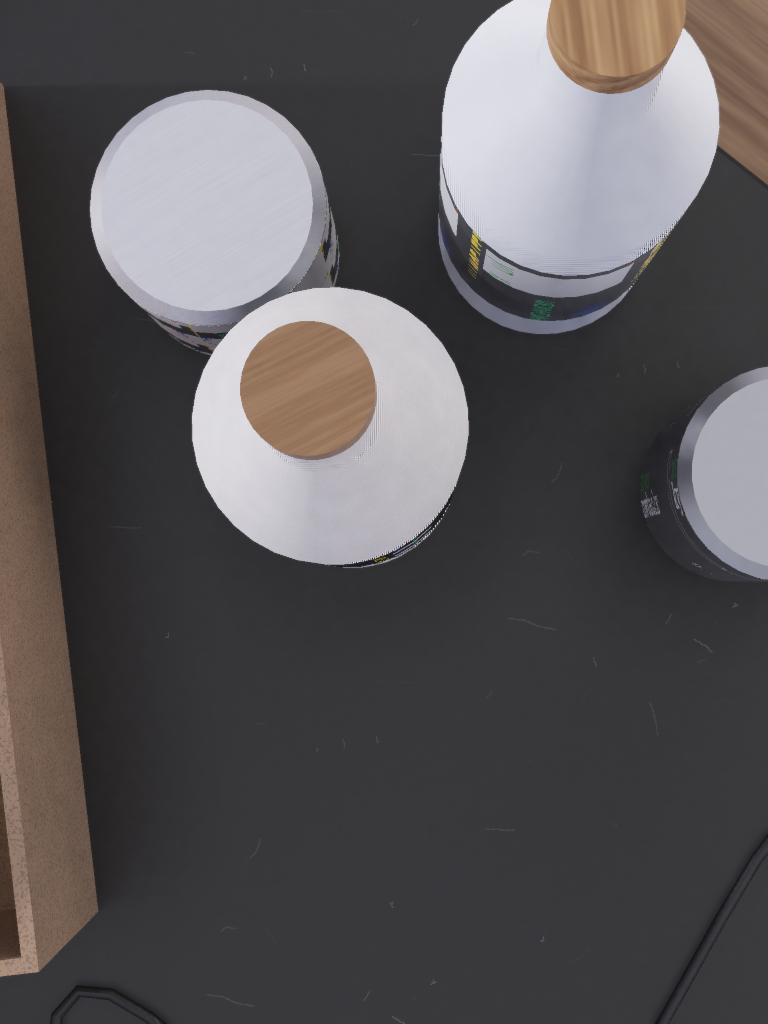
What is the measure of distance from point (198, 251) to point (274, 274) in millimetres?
25

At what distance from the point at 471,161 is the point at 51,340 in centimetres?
24.8

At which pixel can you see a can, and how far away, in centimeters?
(211, 213), 67.4 centimeters

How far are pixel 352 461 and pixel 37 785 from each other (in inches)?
8.38

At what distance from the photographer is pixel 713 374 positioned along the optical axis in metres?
0.779

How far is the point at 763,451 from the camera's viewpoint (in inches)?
25.83

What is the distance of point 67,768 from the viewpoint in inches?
29.50

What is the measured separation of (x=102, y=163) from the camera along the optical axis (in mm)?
678

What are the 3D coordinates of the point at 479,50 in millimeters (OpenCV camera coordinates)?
(26, -124, 584)

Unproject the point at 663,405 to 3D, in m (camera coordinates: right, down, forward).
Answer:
(0.100, -0.038, 0.779)

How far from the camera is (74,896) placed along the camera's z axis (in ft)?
2.405

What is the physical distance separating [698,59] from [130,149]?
0.186 m

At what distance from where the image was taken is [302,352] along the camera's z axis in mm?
480

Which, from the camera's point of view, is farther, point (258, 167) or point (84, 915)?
point (84, 915)

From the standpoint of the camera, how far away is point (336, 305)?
579mm

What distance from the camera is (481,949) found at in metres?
0.774

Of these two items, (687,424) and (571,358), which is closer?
(687,424)
